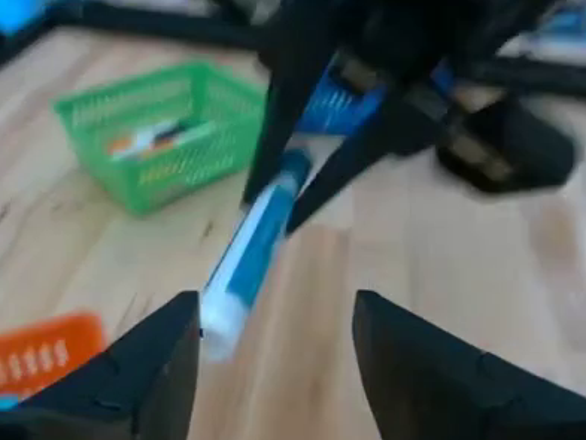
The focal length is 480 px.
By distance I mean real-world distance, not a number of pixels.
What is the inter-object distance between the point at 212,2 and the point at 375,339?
19.7 centimetres

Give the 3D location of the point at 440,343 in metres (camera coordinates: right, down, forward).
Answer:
(0.024, 0.020, 0.081)

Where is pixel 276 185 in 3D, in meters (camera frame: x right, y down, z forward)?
(-0.008, -0.014, 0.207)

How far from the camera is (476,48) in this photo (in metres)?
0.209

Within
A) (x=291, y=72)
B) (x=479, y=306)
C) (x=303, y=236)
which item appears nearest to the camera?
(x=291, y=72)

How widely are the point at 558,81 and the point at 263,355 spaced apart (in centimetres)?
49.7

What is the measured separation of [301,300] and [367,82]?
0.493 ft

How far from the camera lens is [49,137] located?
42.0 centimetres

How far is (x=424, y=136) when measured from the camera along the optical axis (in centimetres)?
20.5

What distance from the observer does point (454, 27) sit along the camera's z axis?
0.202 metres

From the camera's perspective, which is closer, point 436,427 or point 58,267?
point 436,427

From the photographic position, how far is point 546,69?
605 millimetres

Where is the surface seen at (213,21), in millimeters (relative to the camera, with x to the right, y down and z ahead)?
(-105, -259, 629)

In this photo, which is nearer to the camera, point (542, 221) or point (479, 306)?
point (479, 306)

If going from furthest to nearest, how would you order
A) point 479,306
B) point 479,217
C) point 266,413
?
point 479,217 → point 479,306 → point 266,413

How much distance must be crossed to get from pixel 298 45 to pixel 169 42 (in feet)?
1.533

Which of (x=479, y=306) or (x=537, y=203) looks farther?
(x=537, y=203)

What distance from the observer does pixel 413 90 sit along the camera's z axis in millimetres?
203

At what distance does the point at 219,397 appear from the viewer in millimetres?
257

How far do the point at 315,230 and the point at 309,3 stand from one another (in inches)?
7.65

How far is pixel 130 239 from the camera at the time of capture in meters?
0.336

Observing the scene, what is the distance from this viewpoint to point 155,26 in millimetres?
600

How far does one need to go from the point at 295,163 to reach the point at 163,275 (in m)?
0.142
